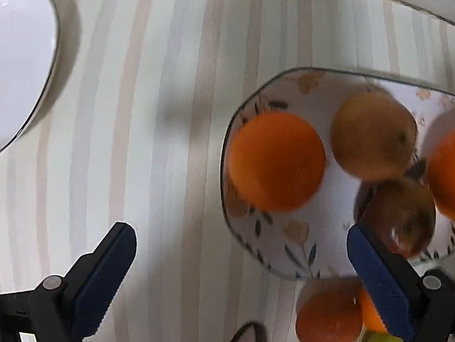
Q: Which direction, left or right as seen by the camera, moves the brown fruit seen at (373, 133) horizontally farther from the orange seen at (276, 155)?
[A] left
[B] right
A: [B]
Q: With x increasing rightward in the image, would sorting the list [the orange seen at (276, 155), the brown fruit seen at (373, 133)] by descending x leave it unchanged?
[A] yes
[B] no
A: [B]
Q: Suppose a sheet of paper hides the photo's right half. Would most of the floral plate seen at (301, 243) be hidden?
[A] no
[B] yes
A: [B]
